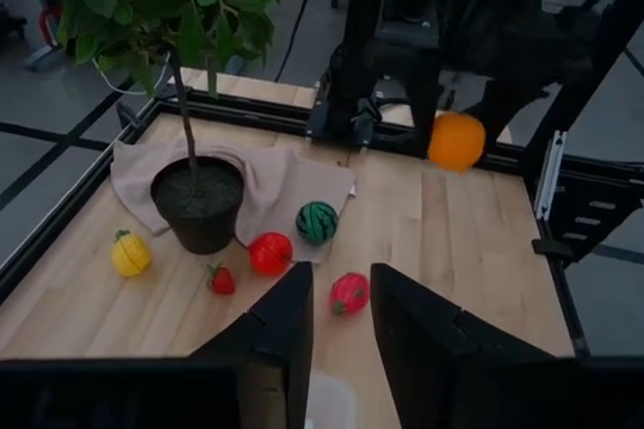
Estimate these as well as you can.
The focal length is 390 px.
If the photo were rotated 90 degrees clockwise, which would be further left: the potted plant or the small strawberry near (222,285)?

the small strawberry

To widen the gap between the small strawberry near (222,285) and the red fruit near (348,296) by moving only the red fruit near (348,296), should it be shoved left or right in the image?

right

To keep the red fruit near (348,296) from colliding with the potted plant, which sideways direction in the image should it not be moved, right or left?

left

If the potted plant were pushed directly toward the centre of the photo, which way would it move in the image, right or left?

right

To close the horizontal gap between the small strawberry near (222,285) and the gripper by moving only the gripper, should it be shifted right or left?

left

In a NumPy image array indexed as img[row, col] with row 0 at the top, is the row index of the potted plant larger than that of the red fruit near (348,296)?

no

